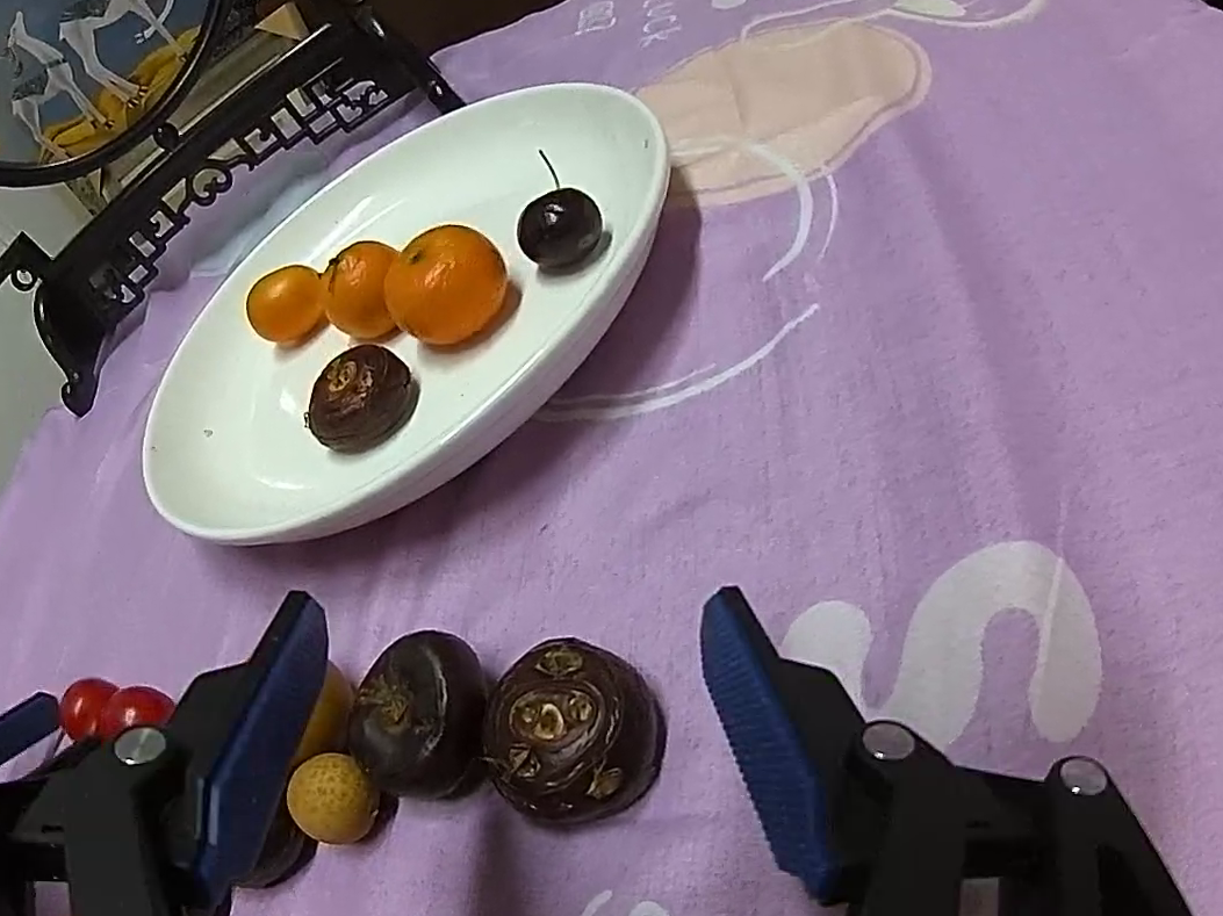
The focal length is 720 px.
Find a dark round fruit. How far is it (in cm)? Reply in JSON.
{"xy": [558, 230], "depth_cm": 24.1}
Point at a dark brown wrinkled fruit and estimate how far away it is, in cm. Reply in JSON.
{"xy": [570, 723], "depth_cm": 13.7}
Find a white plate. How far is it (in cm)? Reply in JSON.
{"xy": [235, 466], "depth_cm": 28.7}
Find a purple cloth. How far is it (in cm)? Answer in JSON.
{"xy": [1035, 340], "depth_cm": 14.7}
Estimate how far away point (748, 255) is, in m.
0.224
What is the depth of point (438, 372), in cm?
26.0
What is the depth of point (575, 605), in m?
0.178
